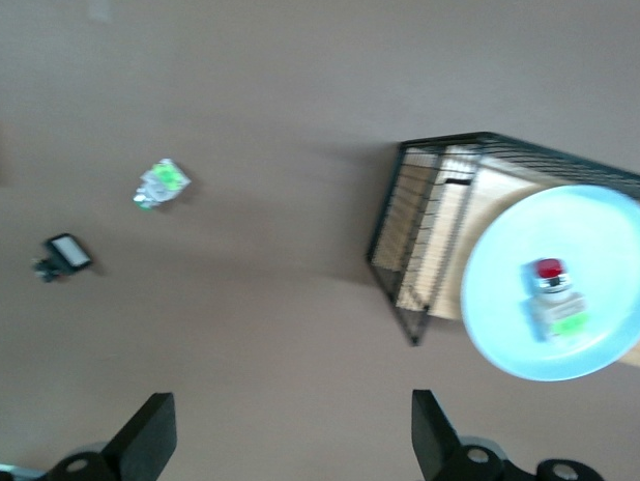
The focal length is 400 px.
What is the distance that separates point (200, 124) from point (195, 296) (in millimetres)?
223

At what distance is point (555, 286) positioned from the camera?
34.5 cm

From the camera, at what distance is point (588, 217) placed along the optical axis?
1.162 ft

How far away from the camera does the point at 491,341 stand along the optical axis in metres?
0.37

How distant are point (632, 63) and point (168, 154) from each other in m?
0.58

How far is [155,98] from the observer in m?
0.48

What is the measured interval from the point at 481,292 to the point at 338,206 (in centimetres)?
21.6

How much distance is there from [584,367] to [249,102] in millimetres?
457

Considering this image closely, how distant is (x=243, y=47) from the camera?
0.47m

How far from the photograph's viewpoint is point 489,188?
35.1 cm

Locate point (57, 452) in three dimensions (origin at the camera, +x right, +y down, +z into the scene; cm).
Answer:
(-39.2, 31.6, 58.9)

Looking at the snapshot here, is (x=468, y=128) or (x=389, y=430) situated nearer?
(x=468, y=128)

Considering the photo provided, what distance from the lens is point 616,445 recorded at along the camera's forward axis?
60.9 centimetres

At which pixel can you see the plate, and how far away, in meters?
(504, 327), 0.375 meters

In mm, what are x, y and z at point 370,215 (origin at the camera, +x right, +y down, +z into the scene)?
(65, -33, 520)

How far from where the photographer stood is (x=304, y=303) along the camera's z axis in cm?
54.5

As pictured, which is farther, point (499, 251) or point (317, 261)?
point (317, 261)

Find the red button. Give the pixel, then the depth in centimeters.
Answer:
[549,269], 34.8 centimeters
